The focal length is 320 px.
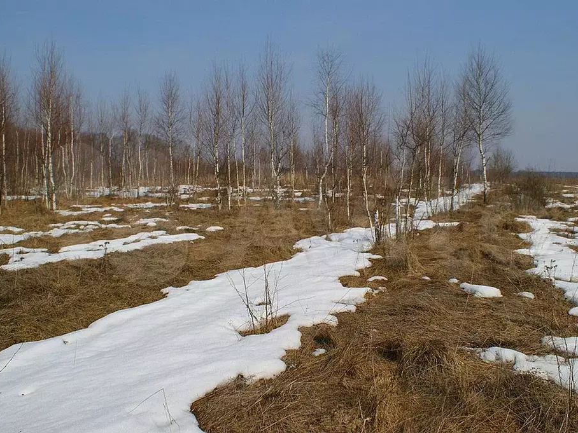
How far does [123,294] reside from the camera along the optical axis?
220 inches

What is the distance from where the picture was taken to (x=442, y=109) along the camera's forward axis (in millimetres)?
14616

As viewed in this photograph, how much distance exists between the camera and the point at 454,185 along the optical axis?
15124 millimetres

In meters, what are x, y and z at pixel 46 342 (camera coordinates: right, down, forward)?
(-2.82, 1.47, 3.88)

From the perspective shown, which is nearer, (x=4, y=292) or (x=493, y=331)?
(x=493, y=331)

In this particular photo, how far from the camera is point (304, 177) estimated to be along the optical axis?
35739mm

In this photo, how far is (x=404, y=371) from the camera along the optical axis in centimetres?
295

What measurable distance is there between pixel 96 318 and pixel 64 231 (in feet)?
25.3

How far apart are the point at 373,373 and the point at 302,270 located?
4.01 m

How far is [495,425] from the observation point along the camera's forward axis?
223cm

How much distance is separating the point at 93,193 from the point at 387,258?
29731 millimetres

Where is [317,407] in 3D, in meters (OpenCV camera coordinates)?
(0.23, 1.48, 2.48)

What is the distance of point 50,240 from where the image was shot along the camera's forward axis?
31.6 feet

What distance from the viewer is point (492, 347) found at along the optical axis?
329 centimetres

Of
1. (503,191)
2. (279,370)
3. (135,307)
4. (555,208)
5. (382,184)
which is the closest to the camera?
(279,370)

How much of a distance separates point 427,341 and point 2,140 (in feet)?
69.9

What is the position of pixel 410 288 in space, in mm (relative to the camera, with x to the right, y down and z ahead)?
(2091, 1246, 5468)

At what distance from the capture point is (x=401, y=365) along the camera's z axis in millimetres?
3045

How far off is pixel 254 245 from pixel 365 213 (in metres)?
7.09

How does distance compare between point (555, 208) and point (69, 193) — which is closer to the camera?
point (555, 208)

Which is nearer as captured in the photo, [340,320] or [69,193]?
[340,320]

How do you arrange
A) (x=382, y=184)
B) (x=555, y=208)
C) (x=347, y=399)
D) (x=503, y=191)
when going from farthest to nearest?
(x=503, y=191) → (x=555, y=208) → (x=382, y=184) → (x=347, y=399)

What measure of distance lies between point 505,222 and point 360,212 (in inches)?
236
